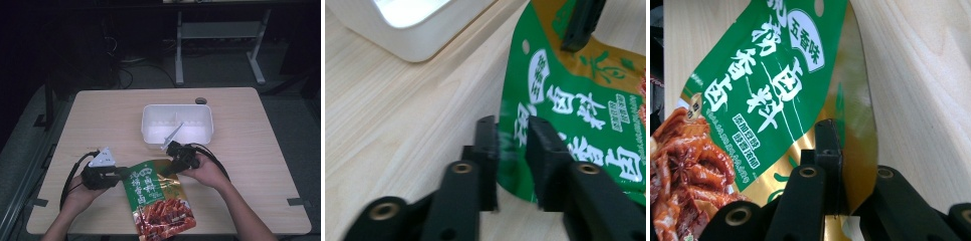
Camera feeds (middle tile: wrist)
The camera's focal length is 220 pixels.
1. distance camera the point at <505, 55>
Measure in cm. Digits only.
23.1
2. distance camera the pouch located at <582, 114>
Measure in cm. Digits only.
16.7
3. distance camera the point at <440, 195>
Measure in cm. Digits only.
6.1
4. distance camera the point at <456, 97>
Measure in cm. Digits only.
20.6
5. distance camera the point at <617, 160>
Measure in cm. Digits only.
15.7
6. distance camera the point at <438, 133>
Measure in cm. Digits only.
18.9
